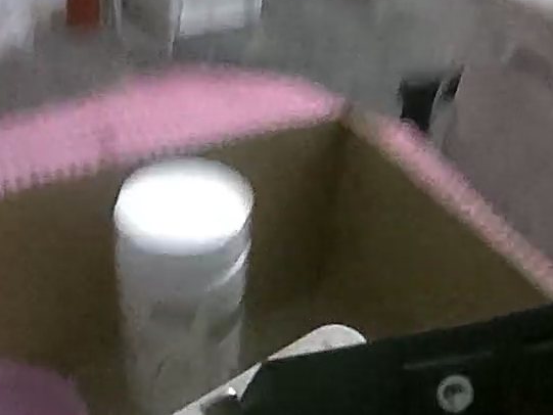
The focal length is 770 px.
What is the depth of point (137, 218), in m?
0.283
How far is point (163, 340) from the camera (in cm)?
30.5
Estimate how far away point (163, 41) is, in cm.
165.4
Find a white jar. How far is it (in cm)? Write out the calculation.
Location: (178, 216)
Opposite edges: (120, 291), (243, 291)
Size in the image = 243 − 120 = 123 px
True size ≈ 4.9 cm
Depth = focal length × true size ÷ size in the image = 770 × 4.9 ÷ 123 = 30.7 cm
